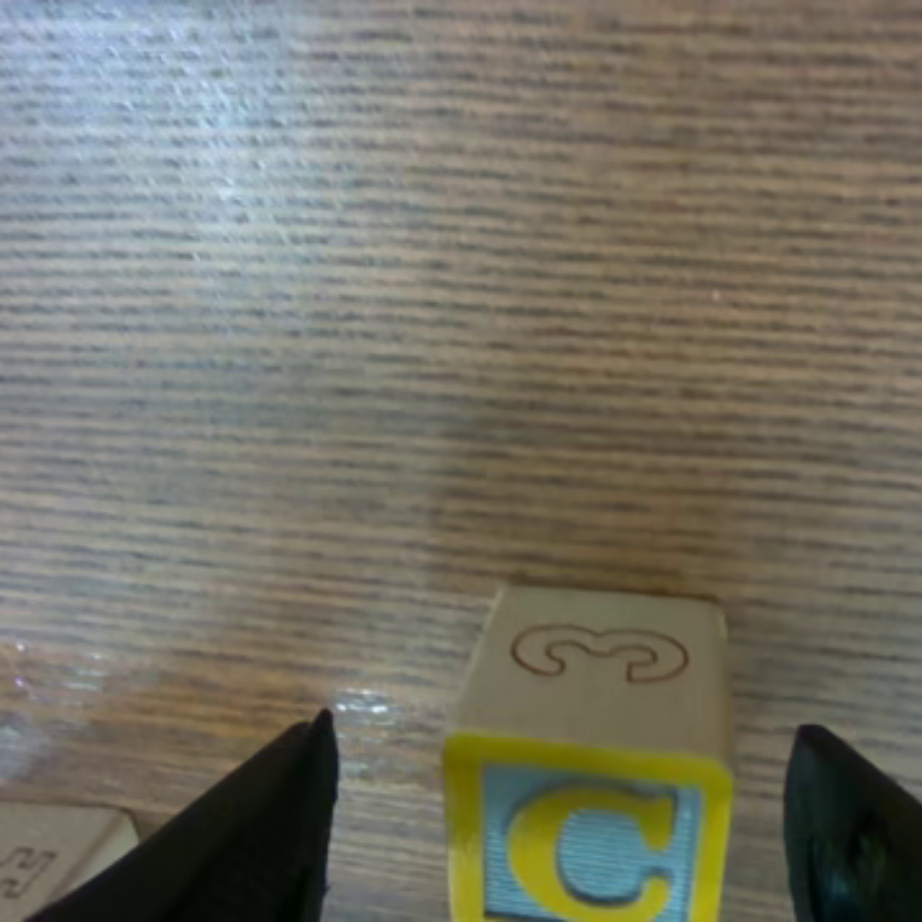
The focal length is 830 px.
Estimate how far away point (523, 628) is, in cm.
10.1
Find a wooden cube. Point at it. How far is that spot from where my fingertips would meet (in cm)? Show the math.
Where the fingertips would meet: pixel (559, 764), depth ≈ 9.5 cm
Wooden cube: pixel (587, 746), depth ≈ 8.2 cm
Forward = object depth - fingertip depth = 8.2 - 9.5 = -1.3 cm
Right of the fingertips ≈ 0.3 cm
Down from the fingertips ≈ -0.6 cm
Straight-line distance = sqrt(forward^2 + right^2 + down^2) = sqrt((-1.3)^2 + 0.3^2 + (-0.6)^2) = 1.5 cm
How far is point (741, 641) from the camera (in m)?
0.110
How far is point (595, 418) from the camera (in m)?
0.101
